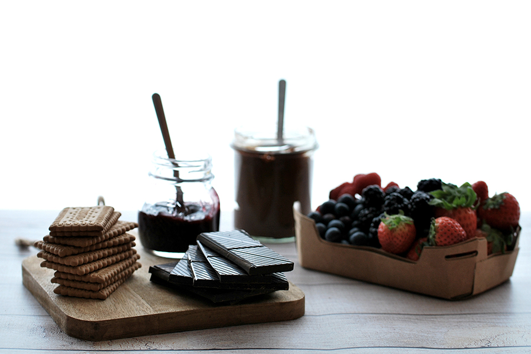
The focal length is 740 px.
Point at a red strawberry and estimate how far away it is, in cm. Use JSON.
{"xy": [456, 205], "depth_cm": 57.5}
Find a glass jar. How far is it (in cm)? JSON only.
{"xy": [271, 181], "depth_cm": 67.8}
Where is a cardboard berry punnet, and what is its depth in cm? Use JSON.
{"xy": [406, 273], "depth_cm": 57.6}
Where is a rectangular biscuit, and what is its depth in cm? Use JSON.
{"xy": [83, 250], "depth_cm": 52.6}
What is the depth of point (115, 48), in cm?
91.6
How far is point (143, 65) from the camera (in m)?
0.923
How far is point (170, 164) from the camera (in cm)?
61.1
